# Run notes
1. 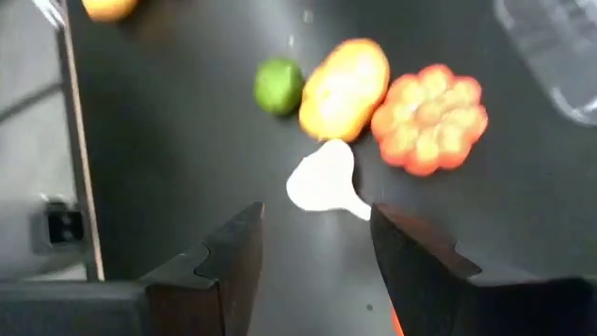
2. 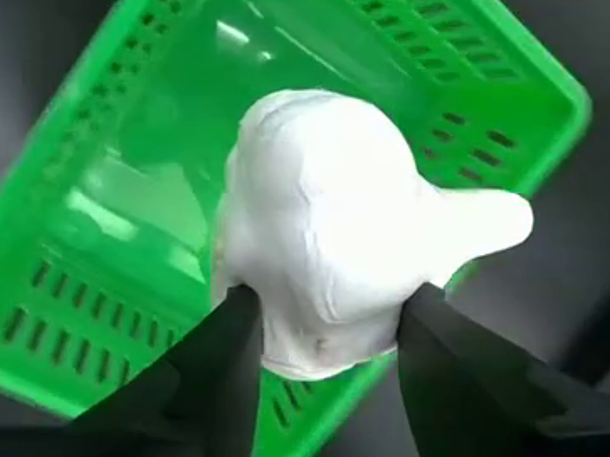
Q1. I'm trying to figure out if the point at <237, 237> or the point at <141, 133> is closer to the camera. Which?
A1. The point at <237, 237>.

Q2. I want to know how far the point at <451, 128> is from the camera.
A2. 18.7 cm.

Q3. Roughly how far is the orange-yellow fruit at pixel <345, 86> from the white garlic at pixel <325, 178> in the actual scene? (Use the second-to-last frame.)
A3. 7.3 cm.

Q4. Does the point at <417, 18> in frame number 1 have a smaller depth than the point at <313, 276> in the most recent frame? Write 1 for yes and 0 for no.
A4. 0

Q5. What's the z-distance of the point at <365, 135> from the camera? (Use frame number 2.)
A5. 10.1 cm.

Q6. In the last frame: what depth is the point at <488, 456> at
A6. 6.9 cm.

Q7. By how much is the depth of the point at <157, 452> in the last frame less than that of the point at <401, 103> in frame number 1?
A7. 17.9 cm.

